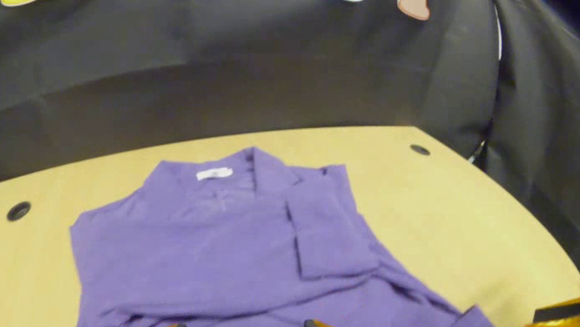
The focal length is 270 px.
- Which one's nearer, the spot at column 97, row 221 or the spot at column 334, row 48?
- the spot at column 97, row 221
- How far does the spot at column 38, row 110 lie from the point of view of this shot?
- 14.1 inches
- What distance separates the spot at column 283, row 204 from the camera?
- 13.0 inches
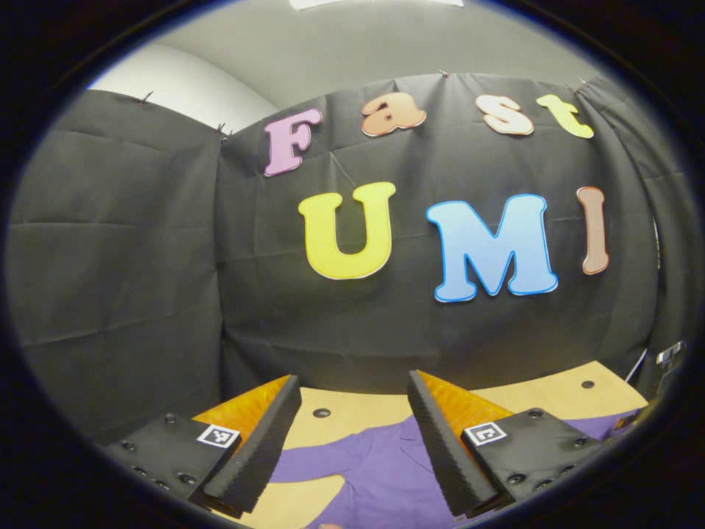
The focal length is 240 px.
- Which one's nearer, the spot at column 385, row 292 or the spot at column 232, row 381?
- the spot at column 385, row 292
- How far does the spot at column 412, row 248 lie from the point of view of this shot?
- 27.5 inches
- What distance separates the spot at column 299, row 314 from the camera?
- 31.9 inches
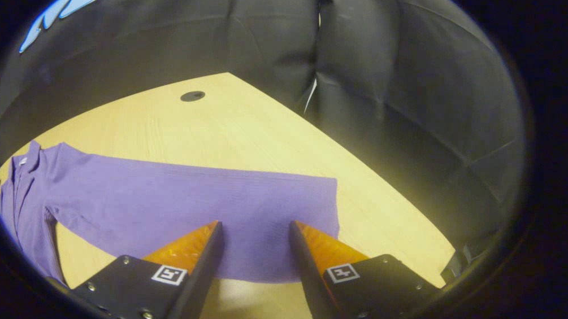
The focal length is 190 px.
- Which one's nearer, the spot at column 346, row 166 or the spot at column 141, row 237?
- the spot at column 141, row 237
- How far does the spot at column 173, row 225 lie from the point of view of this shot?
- 4.8 inches
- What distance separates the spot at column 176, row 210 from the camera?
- 5.3 inches
